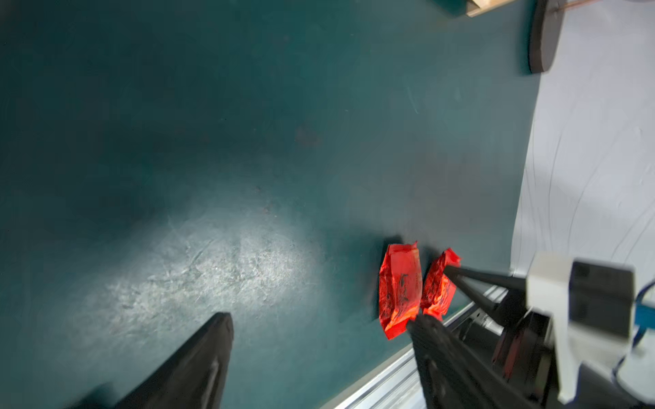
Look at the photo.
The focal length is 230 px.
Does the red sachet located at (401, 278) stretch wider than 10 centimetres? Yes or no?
no
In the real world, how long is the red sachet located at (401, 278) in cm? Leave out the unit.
9.9
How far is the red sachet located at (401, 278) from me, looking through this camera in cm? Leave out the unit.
25.5
